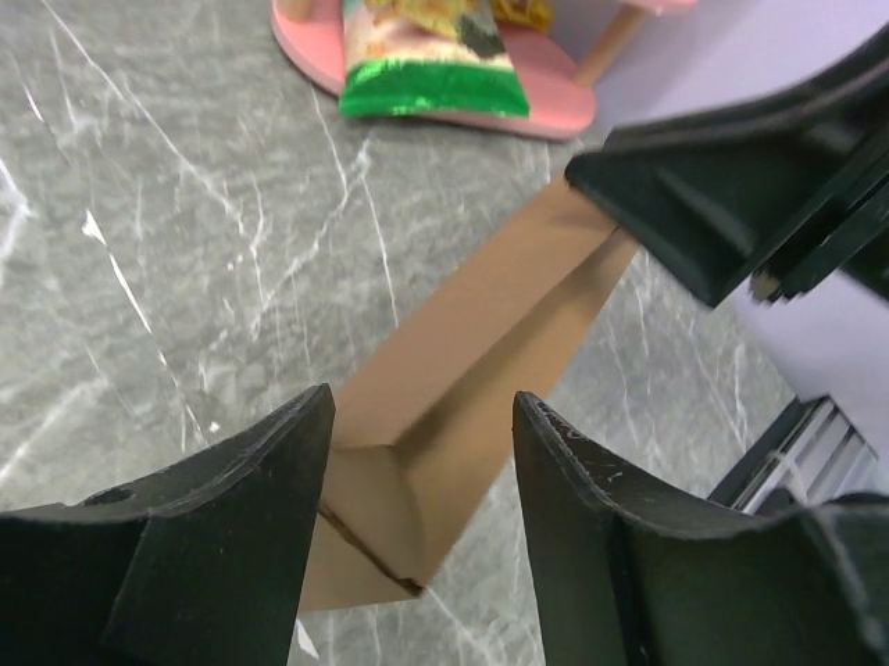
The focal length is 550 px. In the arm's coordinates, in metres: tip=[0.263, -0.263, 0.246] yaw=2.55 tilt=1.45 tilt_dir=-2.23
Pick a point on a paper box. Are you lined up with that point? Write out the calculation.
Paper box: pixel (421, 447)
Where the gripper would land if lowered vertically: (403, 417)
Gap right in the image: about 0.006 m
Gap up in the image: about -0.008 m
Image right, in the arm's axes = (cos(yaw), sin(yaw)) = (cos(2.55), sin(2.55)) = (-0.830, 0.558)
Image up, in the arm's axes = (-sin(yaw), cos(yaw)) = (-0.558, -0.830)
Move = gap right * image right + gap up * image up = 0.006 * (-0.830, 0.558) + (-0.008) * (-0.558, -0.830) = (-0.001, 0.010) m
Target = tip + move = (0.263, -0.263) + (-0.001, 0.010) = (0.262, -0.253) m
Length of the move = sqrt((-0.001)^2 + 0.010^2) = 0.010 m
Lined up (within 0.02 m)? 0.010 < 0.02, so yes
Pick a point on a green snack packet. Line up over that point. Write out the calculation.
Green snack packet: pixel (421, 56)
Where the gripper would land if lowered vertically: (403, 417)
Gap right in the image: about 0.044 m
Gap up in the image: about 0.385 m
Image right, in the arm's axes = (cos(yaw), sin(yaw)) = (cos(2.55), sin(2.55)) = (-0.830, 0.558)
Image up, in the arm's axes = (-sin(yaw), cos(yaw)) = (-0.558, -0.830)
Move = gap right * image right + gap up * image up = 0.044 * (-0.830, 0.558) + 0.385 * (-0.558, -0.830) = (-0.251, -0.295) m
Target = tip + move = (0.263, -0.263) + (-0.251, -0.295) = (0.012, -0.558) m
Length of the move = sqrt((-0.251)^2 + (-0.295)^2) = 0.387 m
Already lined up (within 0.02 m)? 0.387 >= 0.02, so no
